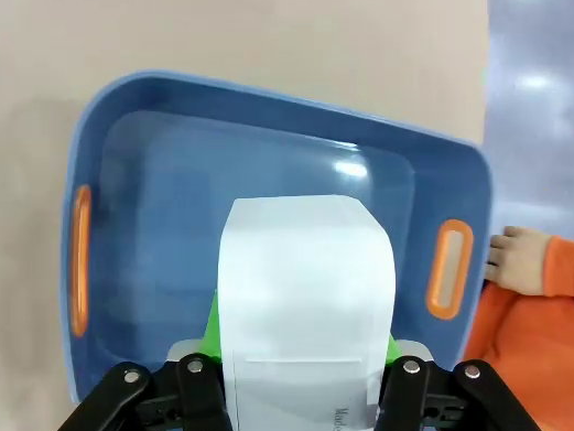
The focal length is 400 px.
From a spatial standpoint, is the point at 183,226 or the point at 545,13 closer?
the point at 183,226

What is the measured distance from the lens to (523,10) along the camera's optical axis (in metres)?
1.664

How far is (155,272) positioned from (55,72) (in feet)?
0.520

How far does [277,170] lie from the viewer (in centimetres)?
29.7

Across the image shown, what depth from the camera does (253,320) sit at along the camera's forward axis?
97mm

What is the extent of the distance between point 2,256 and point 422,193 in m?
0.338

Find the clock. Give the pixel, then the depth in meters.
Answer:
[306,309], 0.096 meters

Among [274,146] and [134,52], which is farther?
[274,146]

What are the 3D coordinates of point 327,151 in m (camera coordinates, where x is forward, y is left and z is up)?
(0.311, -0.032, 0.050)

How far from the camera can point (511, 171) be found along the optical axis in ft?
5.747

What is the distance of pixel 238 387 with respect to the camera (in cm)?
10.1

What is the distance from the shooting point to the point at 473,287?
29.1cm

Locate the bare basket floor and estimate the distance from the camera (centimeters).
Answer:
(159, 221), 26.8 centimeters

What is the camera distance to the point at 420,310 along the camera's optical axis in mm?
331

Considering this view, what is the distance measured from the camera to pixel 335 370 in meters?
0.100

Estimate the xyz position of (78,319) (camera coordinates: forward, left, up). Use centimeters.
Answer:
(19.4, 11.4, -5.7)

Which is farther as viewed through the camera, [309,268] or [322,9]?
[322,9]

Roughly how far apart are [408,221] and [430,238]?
2.9cm

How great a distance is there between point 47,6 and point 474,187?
13.57 inches
